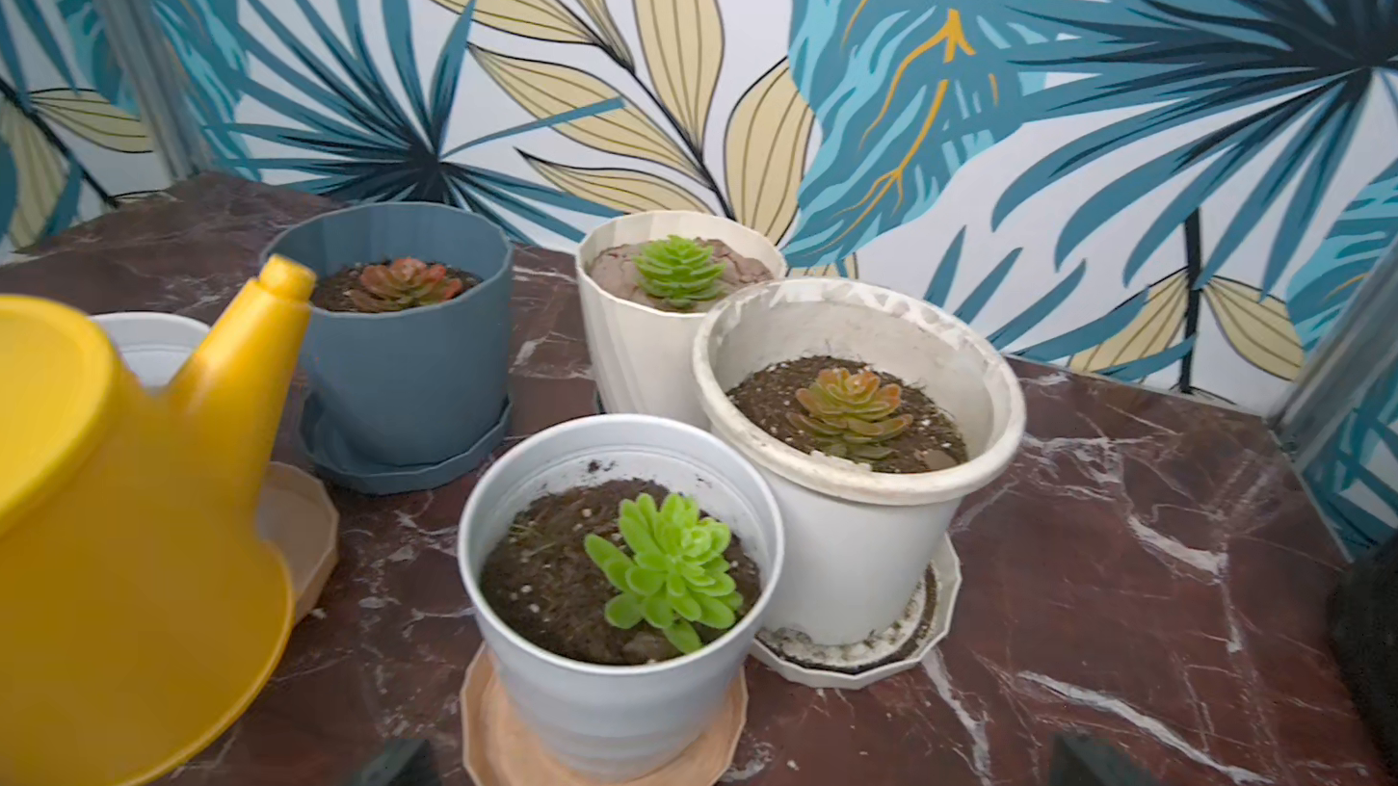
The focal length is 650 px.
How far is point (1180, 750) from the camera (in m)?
0.349
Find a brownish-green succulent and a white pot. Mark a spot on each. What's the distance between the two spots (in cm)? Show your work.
Brownish-green succulent: pixel (404, 284), depth: about 39.5 cm
White pot: pixel (616, 718), depth: about 23.6 cm
Difference in the image plane: about 23.5 cm
Depth difference = 39.5 - 23.6 = 15.9 cm
Distance = sqrt(difference in the image plane^2 + depth difference^2) = sqrt(23.5^2 + 15.9^2) = 28.4 cm
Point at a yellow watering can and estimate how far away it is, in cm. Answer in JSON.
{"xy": [64, 589], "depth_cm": 15.9}
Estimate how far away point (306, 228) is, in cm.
40.5
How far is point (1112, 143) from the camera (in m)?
0.542
